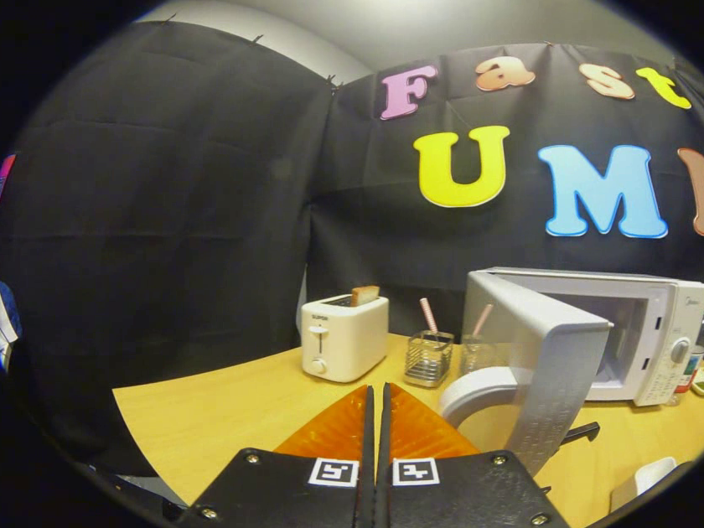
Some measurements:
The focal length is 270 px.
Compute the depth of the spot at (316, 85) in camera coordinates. About 108.2 cm.
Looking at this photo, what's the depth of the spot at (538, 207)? That's 59.4 cm.
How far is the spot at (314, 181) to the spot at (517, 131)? Just about 80.9 cm.
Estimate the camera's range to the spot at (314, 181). It's roughly 111.2 cm from the lens.
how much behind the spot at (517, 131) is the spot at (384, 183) By about 29.2 cm.
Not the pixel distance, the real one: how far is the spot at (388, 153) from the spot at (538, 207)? About 56.6 cm apart.
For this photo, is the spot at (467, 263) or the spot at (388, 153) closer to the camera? Going with the spot at (467, 263).
